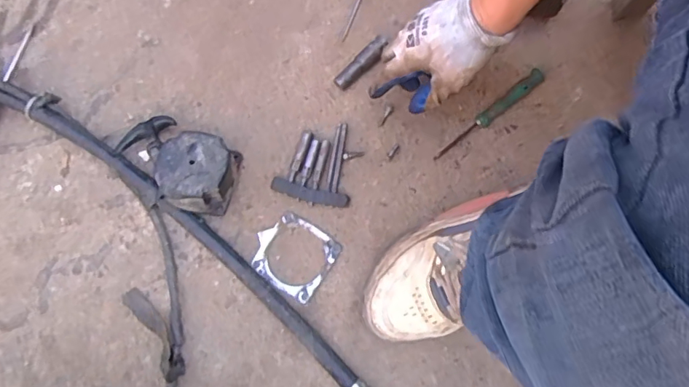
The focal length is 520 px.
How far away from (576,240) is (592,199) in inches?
0.49

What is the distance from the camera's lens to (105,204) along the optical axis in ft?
2.062

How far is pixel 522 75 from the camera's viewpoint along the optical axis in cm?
61.4

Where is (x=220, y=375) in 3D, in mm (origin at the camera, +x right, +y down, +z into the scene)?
(-140, 205, 586)

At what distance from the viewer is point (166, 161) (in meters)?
0.570

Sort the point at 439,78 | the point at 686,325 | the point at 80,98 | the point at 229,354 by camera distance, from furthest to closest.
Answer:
the point at 80,98
the point at 229,354
the point at 439,78
the point at 686,325

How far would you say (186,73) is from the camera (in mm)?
643

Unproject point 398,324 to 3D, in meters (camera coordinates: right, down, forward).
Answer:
(0.056, 0.137, 0.546)

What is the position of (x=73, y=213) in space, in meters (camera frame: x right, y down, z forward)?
(-0.327, 0.024, 0.629)

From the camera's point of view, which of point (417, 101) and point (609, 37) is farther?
point (609, 37)

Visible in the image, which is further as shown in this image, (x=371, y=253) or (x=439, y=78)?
(x=371, y=253)

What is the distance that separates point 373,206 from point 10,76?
1.599ft

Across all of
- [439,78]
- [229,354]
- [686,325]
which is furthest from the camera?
[229,354]

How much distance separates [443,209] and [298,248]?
173 millimetres

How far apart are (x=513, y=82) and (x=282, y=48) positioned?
27.9 cm

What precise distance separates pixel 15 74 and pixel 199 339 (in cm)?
40.9

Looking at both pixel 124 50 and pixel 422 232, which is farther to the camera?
pixel 124 50

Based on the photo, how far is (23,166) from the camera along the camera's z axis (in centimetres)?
64.2

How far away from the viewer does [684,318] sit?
10.5 centimetres

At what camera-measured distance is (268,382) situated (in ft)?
1.913

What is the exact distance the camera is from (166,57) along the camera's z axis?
25.50 inches

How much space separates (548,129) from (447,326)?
261 mm

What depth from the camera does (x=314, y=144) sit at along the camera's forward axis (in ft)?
1.995
